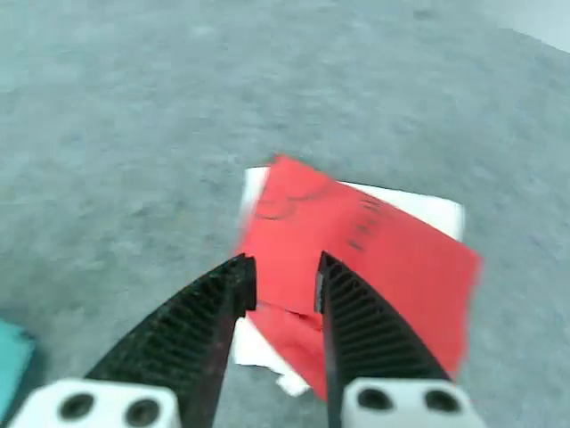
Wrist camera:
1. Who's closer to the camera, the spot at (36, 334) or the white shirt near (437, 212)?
The spot at (36, 334)
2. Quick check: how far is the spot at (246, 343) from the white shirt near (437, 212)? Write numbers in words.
One hundred seventy-two millimetres
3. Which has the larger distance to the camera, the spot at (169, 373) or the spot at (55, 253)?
The spot at (55, 253)
